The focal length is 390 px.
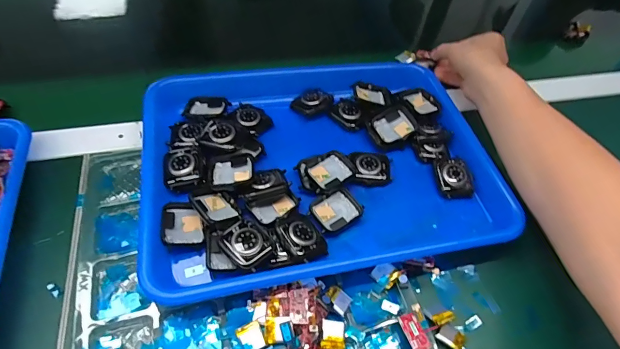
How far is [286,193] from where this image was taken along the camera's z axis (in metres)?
0.357

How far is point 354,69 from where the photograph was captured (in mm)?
463

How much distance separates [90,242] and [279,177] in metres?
0.171

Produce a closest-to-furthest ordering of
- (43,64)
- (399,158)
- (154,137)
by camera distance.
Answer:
1. (154,137)
2. (399,158)
3. (43,64)

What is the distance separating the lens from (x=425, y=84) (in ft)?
1.497

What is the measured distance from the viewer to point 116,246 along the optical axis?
1.101 ft

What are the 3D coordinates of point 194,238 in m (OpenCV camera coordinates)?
(-0.097, 0.054, 0.324)

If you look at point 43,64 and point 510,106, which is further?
point 43,64

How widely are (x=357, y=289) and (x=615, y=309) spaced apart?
0.178 m

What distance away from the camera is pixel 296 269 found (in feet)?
1.002

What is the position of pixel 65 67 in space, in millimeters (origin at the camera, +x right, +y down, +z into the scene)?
(-907, -396, 1439)

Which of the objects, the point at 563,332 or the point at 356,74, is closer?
the point at 563,332

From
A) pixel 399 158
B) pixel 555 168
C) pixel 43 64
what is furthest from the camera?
pixel 43 64

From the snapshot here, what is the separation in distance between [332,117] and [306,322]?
218mm

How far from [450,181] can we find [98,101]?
557 mm

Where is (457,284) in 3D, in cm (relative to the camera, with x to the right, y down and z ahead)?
(13.0, 9.7, 34.1)

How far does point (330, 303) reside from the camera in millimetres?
302

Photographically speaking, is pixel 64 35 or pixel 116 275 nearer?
pixel 116 275

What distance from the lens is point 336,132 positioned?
413 millimetres

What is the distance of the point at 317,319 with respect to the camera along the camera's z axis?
0.977 feet

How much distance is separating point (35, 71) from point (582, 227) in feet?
5.268

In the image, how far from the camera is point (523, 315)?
0.352 meters

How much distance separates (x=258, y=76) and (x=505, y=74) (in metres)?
0.264
